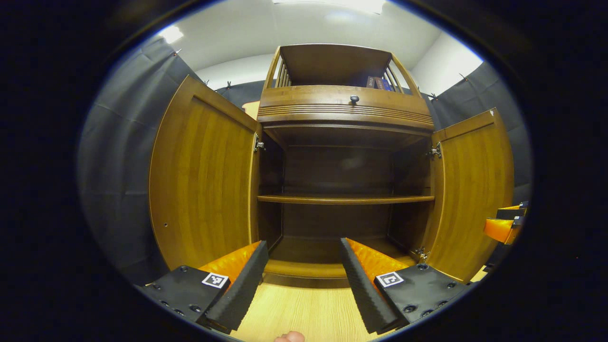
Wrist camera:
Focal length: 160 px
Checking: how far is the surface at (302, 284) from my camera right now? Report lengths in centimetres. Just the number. 41.8
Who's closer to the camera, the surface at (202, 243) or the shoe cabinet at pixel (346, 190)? surface at (202, 243)
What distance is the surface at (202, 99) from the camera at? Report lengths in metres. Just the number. 0.182
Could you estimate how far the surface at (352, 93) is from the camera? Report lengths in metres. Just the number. 0.383
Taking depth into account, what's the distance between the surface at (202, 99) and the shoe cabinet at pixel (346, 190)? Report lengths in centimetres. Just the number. 67.5
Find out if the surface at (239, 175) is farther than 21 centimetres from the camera yes
